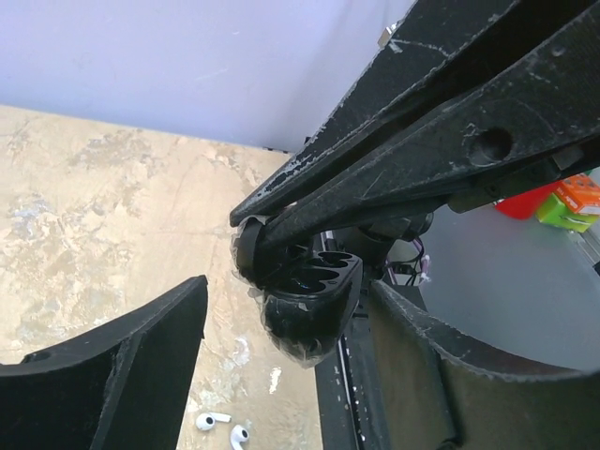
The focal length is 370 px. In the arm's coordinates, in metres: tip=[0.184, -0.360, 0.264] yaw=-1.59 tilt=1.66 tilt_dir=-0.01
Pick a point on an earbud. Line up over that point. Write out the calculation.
Earbud: at (238, 436)
Where the gripper would land: (285, 288)
Gap right in the image ≈ 0.002 m
Gap up in the image ≈ 0.017 m (measured in the arm's xy plane; from this camera angle, the point appears below the landing spot)
Image right, in the arm's axes = (cos(yaw), sin(yaw)) = (cos(-1.59), sin(-1.59)) = (-0.019, -1.000)
Image up, in the arm's axes = (-sin(yaw), cos(yaw)) = (1.000, -0.019)
Move = gap right * image right + gap up * image up = 0.002 * (-0.019, -1.000) + 0.017 * (1.000, -0.019) = (0.017, -0.002) m
New position = tip + move = (0.184, -0.360) + (0.017, -0.002) = (0.201, -0.362) m
Distance to move = sqrt(0.017^2 + (-0.002)^2) = 0.017 m
Lined up to begin with (within 0.02 m)? 0.017 < 0.02, so yes
